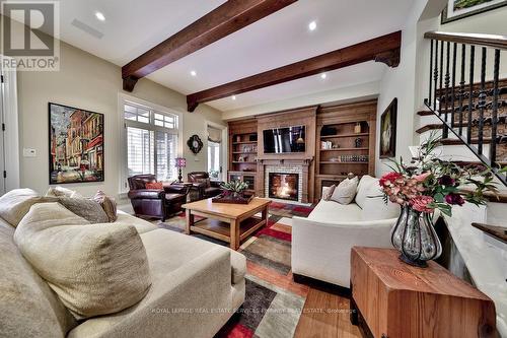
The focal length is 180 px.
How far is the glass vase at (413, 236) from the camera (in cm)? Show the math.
Edges: (416, 210), (416, 266)
Actual size ≈ 31.7 cm
Apparent size = 266 - 210 = 56 px
Distance from the camera = focal length · actual size / apparent size = 180 · 31.7 / 56 = 101.9 cm
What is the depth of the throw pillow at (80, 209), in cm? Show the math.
Edges: (59, 196), (107, 222)
Actual size ≈ 41.3 cm
Apparent size = √((107 - 59)² + (222 - 196)²) = 55 px
Distance from the camera = focal length · actual size / apparent size = 180 · 41.3 / 55 = 135.2 cm
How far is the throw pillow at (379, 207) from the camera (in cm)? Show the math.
Edges: (362, 209), (400, 208)
Actual size ≈ 32.7 cm
Apparent size = √((400 - 362)² + (209 - 208)²) = 38 px
Distance from the camera = focal length · actual size / apparent size = 180 · 32.7 / 38 = 154.9 cm
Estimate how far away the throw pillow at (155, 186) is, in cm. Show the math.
Edges: (145, 185), (163, 185)
Actual size ≈ 34.7 cm
Apparent size = 163 - 145 = 18 px
Distance from the camera = focal length · actual size / apparent size = 180 · 34.7 / 18 = 347.0 cm
